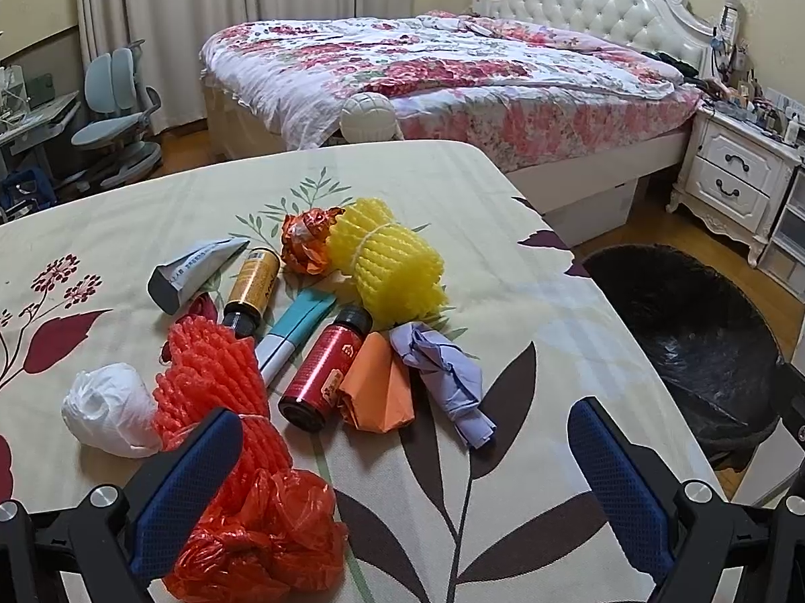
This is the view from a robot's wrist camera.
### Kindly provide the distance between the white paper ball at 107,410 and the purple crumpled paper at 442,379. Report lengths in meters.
~0.159 meters.

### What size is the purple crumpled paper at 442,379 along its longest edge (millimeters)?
~69 millimeters.

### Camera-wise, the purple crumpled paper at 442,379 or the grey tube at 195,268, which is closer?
The purple crumpled paper.

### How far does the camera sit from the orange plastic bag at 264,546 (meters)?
~0.113 meters.

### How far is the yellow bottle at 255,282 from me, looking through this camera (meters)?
~0.237 meters.

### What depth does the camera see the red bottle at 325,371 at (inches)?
~7.4 inches.

